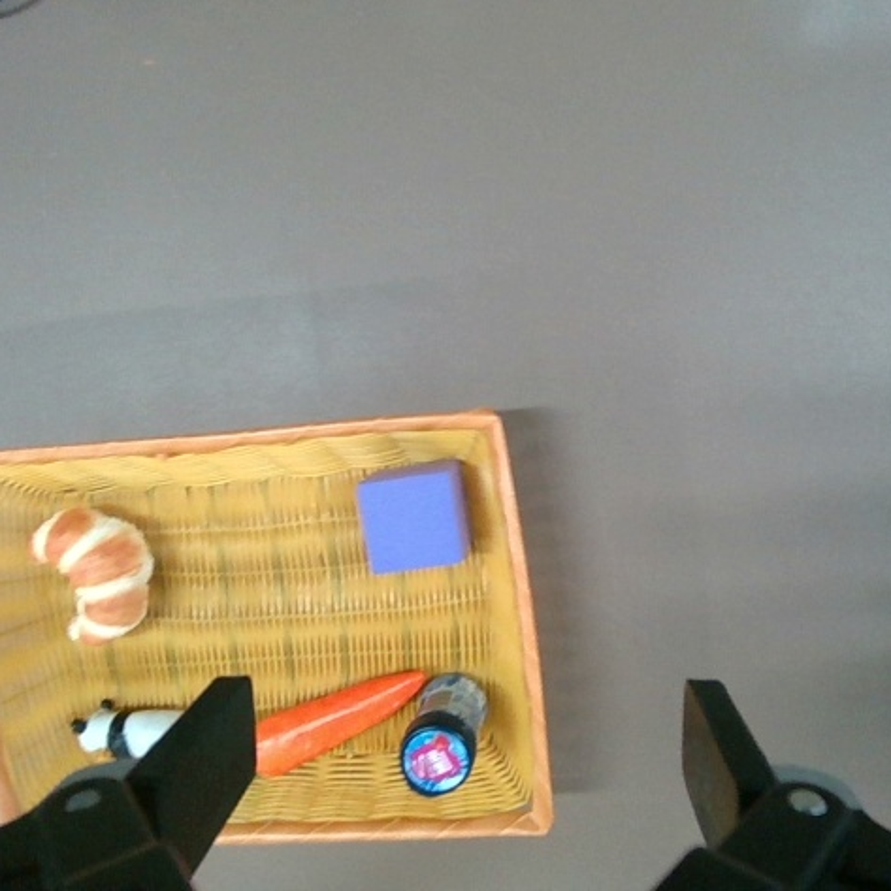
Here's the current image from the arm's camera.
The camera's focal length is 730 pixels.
Quick one: depth of the croissant at (104,556)?
[1] 869 millimetres [2] 499 millimetres
-> 2
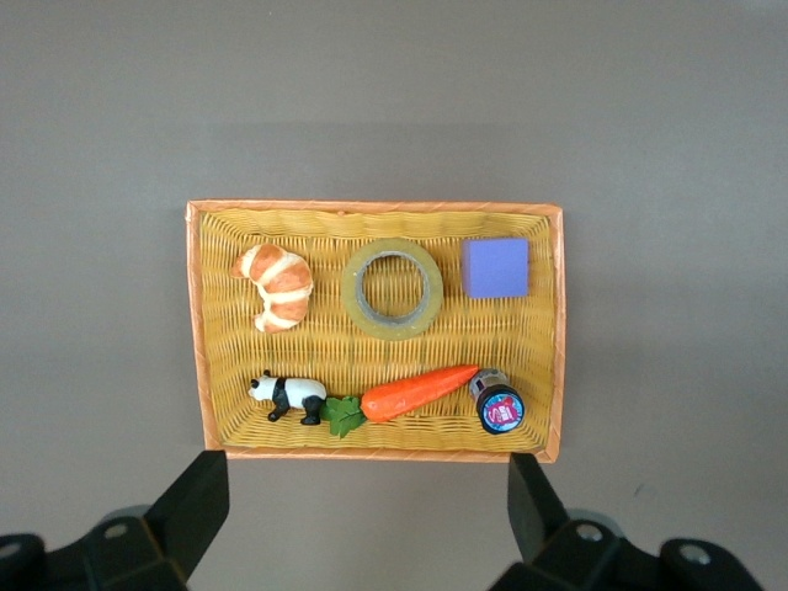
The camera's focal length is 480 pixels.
Quick one: depth of the croissant at (277,271)?
[1] 294 millimetres [2] 514 millimetres
-> 2
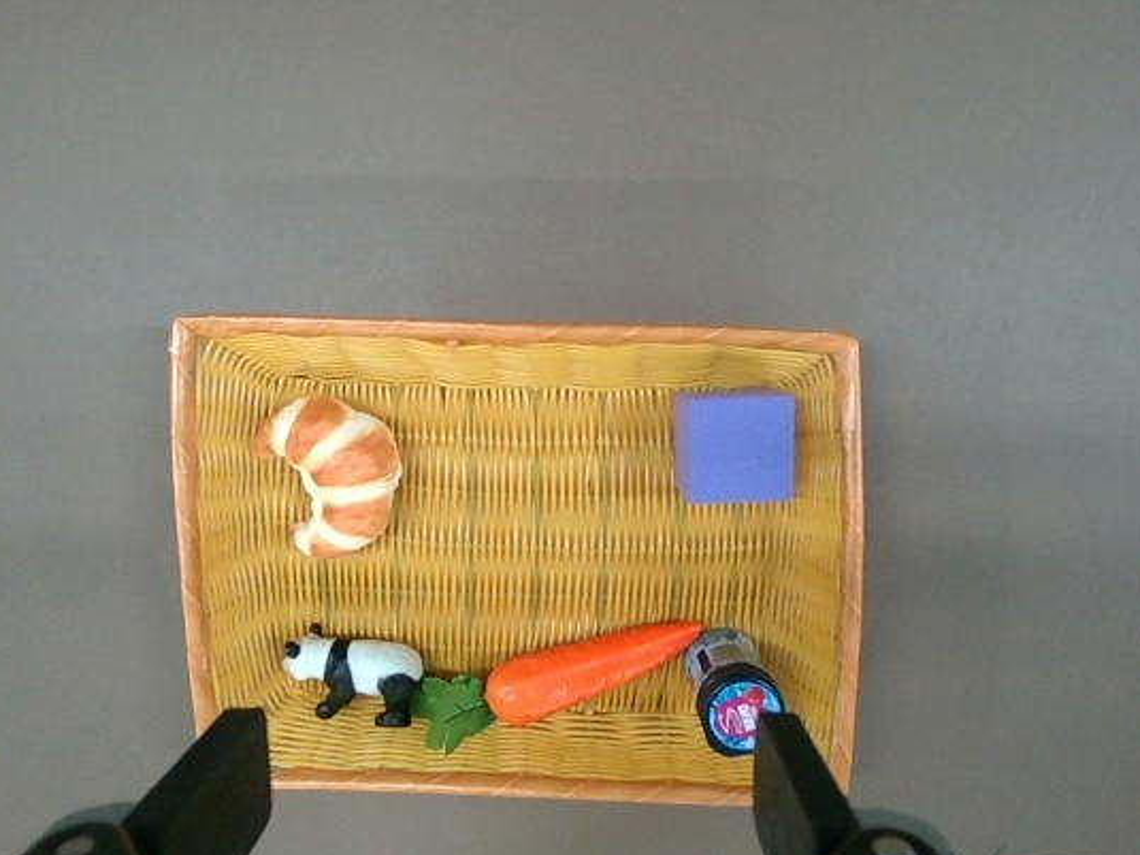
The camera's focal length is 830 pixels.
Quick one: depth of the croissant at (346,455)?
[1] 993 millimetres [2] 486 millimetres
-> 2
